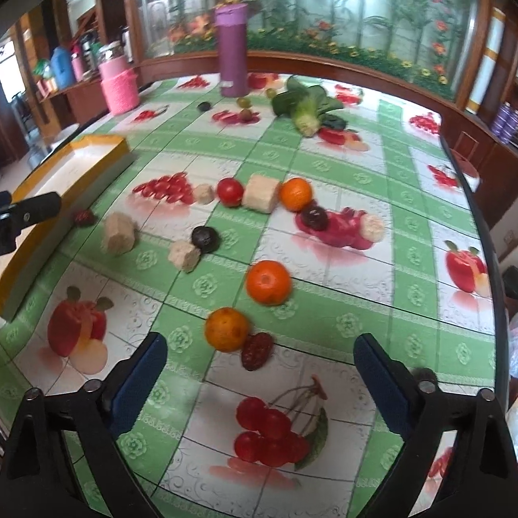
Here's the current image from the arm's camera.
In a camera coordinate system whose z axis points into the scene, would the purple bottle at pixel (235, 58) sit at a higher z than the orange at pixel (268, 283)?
yes
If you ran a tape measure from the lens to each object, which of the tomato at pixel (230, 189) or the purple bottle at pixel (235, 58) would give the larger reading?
the purple bottle
